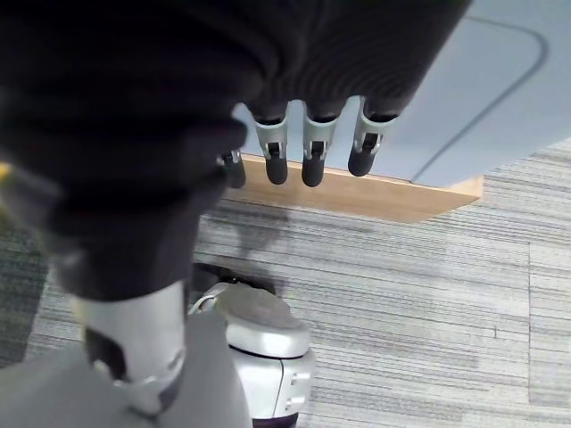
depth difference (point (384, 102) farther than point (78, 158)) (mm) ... 32
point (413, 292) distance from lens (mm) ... 620
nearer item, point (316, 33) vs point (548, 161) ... point (316, 33)
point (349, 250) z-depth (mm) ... 634
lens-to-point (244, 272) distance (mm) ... 612
